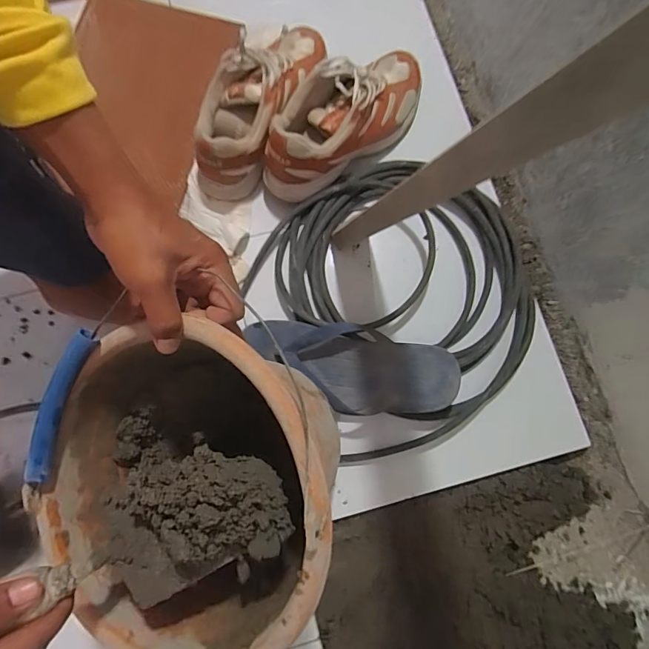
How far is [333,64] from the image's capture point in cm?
55.6

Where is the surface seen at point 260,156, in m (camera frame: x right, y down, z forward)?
(-0.085, -0.223, 0.581)

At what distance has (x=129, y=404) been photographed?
434mm

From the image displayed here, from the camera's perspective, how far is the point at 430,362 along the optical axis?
54.0 cm

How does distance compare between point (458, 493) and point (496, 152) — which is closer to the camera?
point (496, 152)

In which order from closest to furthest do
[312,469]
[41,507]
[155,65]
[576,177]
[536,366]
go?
1. [312,469]
2. [41,507]
3. [576,177]
4. [536,366]
5. [155,65]

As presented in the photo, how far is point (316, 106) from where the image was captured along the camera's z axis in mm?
594

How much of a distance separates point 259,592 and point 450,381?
1.007 ft

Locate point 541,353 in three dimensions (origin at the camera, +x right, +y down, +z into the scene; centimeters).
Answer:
(29.9, 3.9, 60.4)

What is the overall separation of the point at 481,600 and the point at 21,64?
0.684 metres

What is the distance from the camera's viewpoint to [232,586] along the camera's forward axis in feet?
1.386

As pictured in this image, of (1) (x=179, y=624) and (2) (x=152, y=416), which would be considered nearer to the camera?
(1) (x=179, y=624)

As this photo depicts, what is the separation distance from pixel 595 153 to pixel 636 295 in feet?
0.545

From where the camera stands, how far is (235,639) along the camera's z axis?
0.362m

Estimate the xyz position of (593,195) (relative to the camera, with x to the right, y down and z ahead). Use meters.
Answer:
(0.319, -0.153, 0.518)

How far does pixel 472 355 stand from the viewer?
22.99 inches

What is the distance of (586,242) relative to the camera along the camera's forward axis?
55.1 cm

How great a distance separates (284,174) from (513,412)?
0.442 meters

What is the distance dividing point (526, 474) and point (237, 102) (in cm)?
61.7

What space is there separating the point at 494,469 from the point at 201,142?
0.562 m

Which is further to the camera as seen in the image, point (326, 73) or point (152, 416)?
point (326, 73)

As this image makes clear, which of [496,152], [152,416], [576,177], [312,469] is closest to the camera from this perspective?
[496,152]

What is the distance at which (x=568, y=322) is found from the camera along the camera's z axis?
2.027ft
